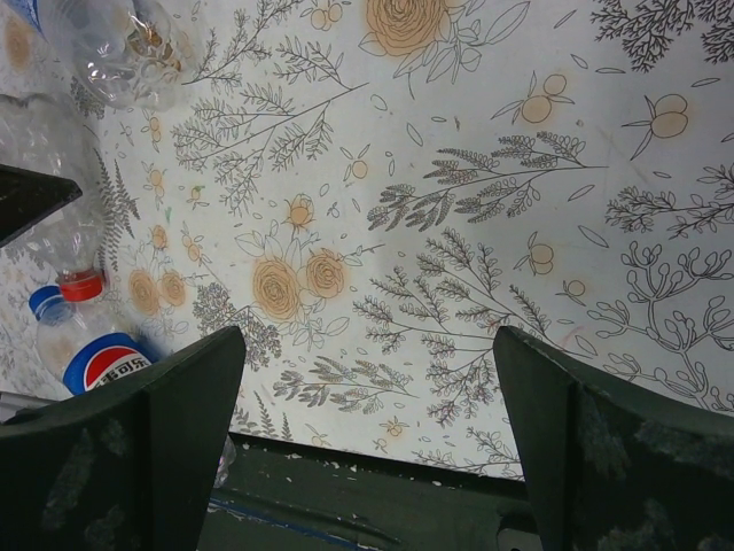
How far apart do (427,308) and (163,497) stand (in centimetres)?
15.8

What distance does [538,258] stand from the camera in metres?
0.196

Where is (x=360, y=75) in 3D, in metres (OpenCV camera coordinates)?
(-0.005, -0.100, 0.219)

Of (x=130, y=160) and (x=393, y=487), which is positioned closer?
(x=393, y=487)

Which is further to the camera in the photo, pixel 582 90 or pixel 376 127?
pixel 376 127

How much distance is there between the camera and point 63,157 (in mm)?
369

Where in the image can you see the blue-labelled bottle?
(98, 357)

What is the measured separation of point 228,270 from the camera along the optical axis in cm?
30.1

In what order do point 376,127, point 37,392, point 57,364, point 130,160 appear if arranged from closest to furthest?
point 376,127 < point 130,160 < point 57,364 < point 37,392

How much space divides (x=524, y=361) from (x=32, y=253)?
0.507m

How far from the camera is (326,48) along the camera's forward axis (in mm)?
225

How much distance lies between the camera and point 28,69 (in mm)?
373

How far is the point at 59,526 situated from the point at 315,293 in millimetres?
203

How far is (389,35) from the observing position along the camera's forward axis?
20.7 centimetres

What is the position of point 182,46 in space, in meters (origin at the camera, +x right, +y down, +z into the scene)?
(-0.117, -0.145, 0.276)

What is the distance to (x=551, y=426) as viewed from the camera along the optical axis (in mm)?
103

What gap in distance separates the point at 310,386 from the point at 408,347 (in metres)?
0.081

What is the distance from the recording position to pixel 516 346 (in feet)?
0.418
